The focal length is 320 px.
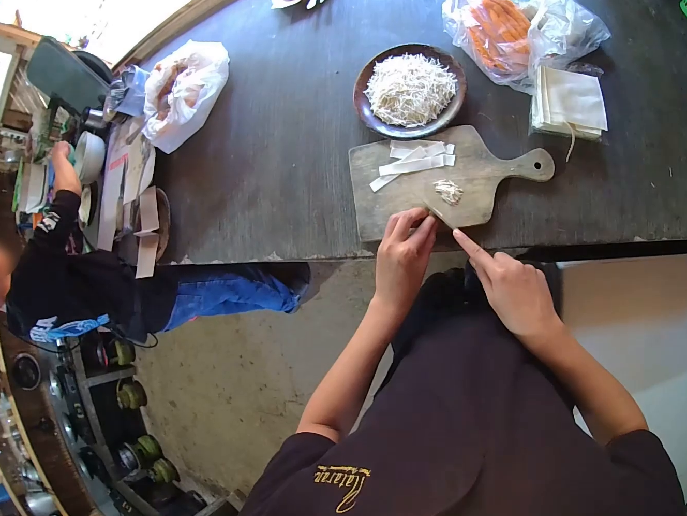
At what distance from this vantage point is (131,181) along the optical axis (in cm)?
81.3

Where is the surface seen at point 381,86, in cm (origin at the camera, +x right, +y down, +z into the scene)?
(5.6, -28.8, 47.9)

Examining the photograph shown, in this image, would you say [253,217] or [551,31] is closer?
[551,31]

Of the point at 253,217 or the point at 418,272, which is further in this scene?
the point at 253,217

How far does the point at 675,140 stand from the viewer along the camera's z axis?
0.942ft

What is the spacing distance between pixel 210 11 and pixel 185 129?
0.461 metres

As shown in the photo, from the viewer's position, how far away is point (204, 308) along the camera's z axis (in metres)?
1.114

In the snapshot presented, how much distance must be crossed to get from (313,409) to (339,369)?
0.076m

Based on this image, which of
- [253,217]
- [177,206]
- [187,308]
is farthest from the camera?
[187,308]

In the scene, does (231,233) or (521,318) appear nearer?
(521,318)

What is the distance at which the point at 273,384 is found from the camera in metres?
1.781

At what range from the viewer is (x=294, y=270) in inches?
64.57

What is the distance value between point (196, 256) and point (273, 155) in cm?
29.9

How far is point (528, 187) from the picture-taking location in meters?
0.409

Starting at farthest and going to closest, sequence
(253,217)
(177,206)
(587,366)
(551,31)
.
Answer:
(177,206) → (253,217) → (551,31) → (587,366)

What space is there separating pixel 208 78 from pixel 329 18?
0.291m

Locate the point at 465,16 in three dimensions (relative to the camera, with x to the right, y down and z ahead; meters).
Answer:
(0.190, -0.408, 0.391)

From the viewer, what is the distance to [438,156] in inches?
17.91

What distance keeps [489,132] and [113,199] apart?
43.78 inches

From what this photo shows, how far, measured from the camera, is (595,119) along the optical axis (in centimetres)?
32.8

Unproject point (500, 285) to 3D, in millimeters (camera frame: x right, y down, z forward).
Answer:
(187, 34, 348)

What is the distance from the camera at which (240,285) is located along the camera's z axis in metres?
1.292

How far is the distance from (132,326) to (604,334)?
4.053ft
